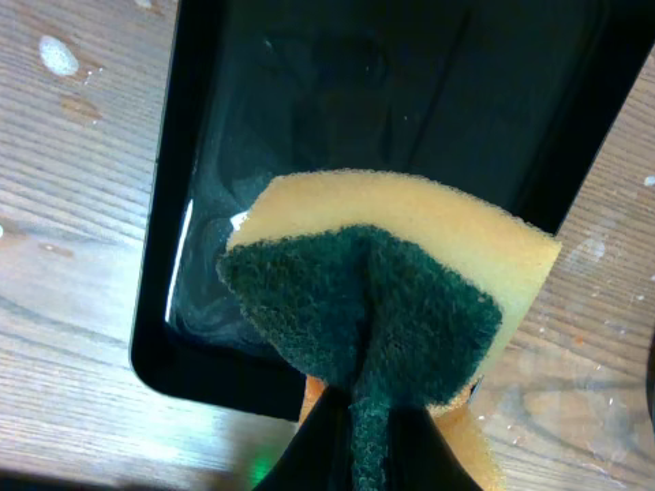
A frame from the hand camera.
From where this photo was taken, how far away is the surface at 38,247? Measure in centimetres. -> 26.1 centimetres
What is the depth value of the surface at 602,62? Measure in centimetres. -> 20.3 centimetres
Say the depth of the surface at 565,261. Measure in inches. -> 10.2 inches
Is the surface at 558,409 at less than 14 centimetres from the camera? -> no
